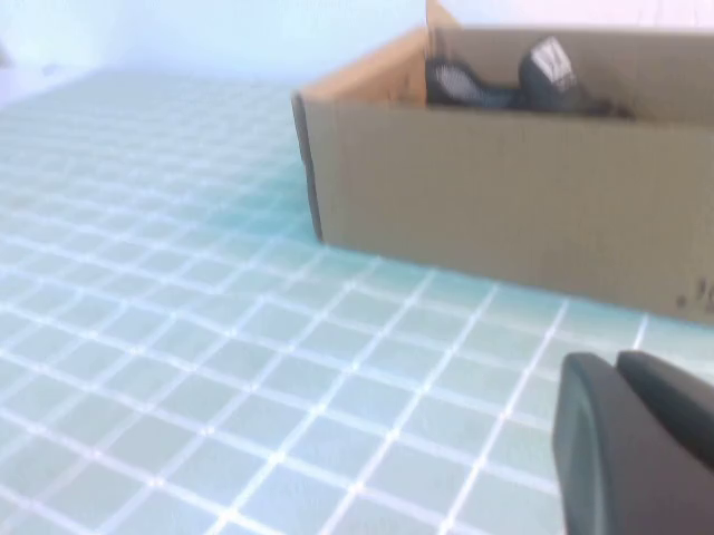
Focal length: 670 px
What's the camera's distance to the box at (502, 212), in cm? Roughly is fine. Reply in plain English.
It's about 44 cm away.

Find the depth of the spot at pixel (416, 465). Answer in cm. Roughly is fine. Reply in plain English.
It's about 33 cm away.

Depth-wise, the spot at pixel (218, 245) or the spot at pixel (92, 182): which comes first? Reply in plain English.
I'd say the spot at pixel (218, 245).

Quick one: depth of the shoe at (459, 86), in cm? Roughly is fine. Reply in plain English.
It's 58 cm away.

Need depth of the spot at pixel (315, 37) from the camera. Answer in cm. Roughly is fine. Reply in plain English.
The camera is 90 cm from the spot at pixel (315, 37).

If I'm looking through this camera, how far away is the spot at pixel (346, 285), in cm? Roughly is fine. Reply in plain English.
About 47 cm from the camera.

So how far away from us is the spot at pixel (384, 333) in this picture, in cm? Roughly is fine. Reply in plain English.
42 cm or so.

How far back from the lens is the spot at pixel (572, 210), in cm? Roughly is fine. Reply in plain English.
Its depth is about 41 cm.

